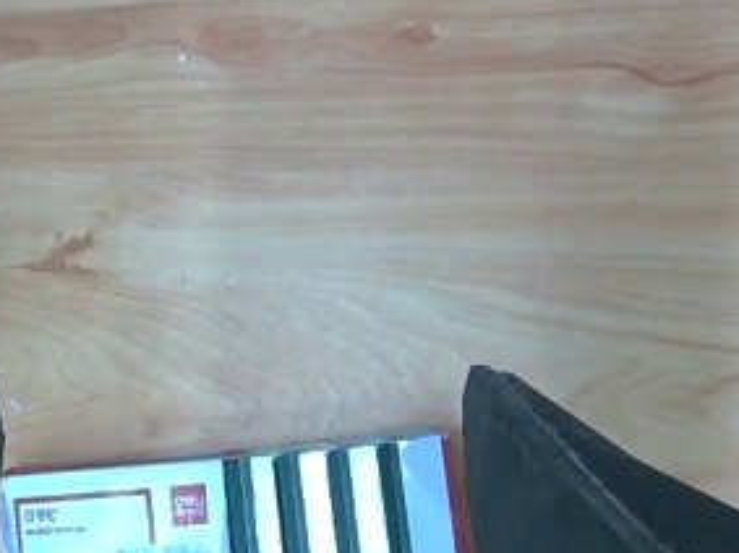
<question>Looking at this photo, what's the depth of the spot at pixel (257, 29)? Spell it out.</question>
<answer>two hundred ninety millimetres</answer>
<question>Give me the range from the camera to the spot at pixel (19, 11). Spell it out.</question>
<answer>three hundred twelve millimetres</answer>
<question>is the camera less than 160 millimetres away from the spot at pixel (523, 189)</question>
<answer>no</answer>
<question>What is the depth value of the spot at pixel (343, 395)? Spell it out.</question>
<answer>two hundred seventy-eight millimetres</answer>
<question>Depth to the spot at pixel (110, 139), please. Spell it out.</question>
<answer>three hundred one millimetres</answer>
